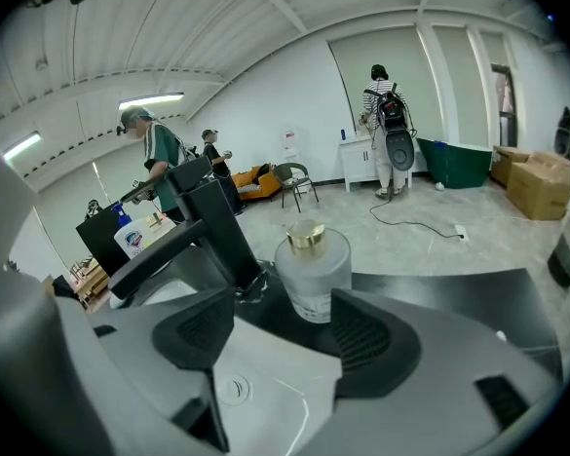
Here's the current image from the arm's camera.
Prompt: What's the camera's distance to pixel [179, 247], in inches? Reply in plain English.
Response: The depth of pixel [179, 247] is 4.7 inches.

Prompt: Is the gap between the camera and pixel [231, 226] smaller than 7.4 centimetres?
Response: no

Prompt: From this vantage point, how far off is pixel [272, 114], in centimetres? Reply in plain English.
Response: Measured from the camera, pixel [272, 114] is 231.4 centimetres away.

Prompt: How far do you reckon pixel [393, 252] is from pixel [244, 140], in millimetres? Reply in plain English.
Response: The 3D distance between pixel [393, 252] and pixel [244, 140] comes to 3301 millimetres.

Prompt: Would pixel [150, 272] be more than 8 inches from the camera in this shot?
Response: no

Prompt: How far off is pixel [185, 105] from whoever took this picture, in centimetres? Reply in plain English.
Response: Along the camera's viewing axis, pixel [185, 105] is 251.7 centimetres out.

